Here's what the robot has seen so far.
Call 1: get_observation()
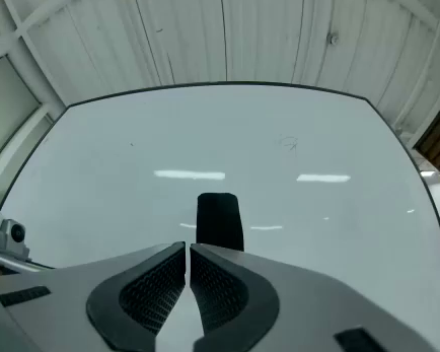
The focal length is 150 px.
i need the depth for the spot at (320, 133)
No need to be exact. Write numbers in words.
thirty-four centimetres
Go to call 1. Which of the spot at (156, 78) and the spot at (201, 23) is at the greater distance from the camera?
the spot at (156, 78)
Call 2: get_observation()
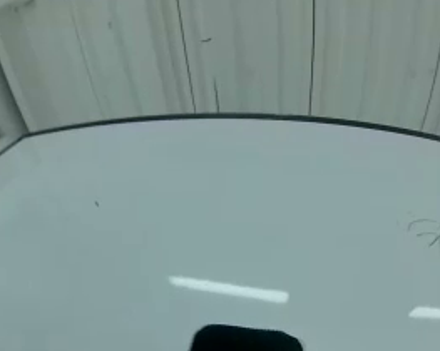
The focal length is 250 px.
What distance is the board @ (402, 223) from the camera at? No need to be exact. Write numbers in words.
twenty centimetres
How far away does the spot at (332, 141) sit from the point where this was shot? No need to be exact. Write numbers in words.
thirty-five centimetres
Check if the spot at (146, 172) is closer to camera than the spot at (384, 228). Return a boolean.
false
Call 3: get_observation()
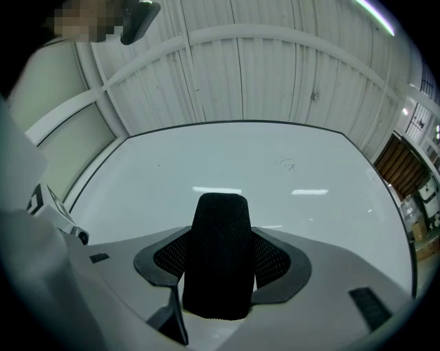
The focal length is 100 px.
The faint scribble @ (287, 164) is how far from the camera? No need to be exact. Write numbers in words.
twenty-three centimetres
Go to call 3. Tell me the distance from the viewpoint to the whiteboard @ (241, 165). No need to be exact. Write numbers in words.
twenty-four centimetres
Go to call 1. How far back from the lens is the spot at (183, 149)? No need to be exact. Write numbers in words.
thirty centimetres
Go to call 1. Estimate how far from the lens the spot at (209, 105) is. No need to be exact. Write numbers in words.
thirty-eight centimetres
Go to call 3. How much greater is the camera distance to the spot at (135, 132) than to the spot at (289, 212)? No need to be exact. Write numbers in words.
one hundred forty centimetres
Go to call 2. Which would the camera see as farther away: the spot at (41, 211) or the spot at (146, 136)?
the spot at (146, 136)
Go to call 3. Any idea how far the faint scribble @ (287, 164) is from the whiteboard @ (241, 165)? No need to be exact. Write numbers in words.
eleven centimetres
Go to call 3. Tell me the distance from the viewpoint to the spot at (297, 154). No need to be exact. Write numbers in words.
twenty-four centimetres
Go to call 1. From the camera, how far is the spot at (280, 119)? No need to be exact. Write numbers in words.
thirty-six centimetres
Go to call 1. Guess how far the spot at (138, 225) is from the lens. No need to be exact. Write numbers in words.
twenty-two centimetres
